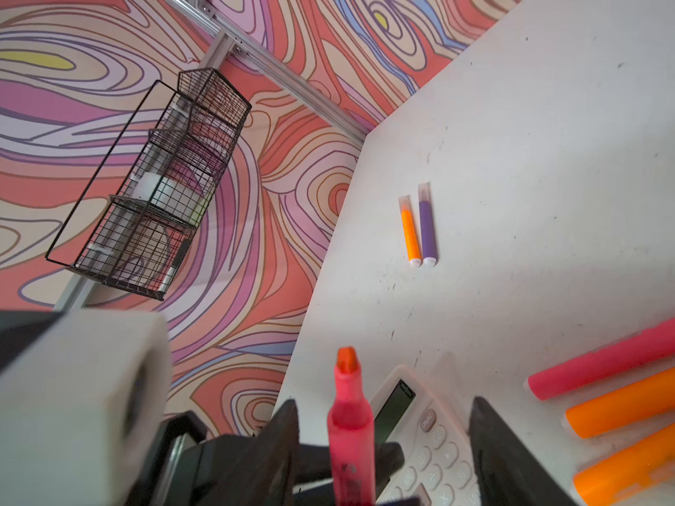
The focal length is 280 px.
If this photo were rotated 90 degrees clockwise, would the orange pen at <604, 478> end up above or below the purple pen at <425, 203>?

below

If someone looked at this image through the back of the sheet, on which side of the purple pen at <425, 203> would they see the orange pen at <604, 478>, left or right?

left

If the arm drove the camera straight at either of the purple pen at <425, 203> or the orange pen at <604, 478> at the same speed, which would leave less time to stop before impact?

the orange pen

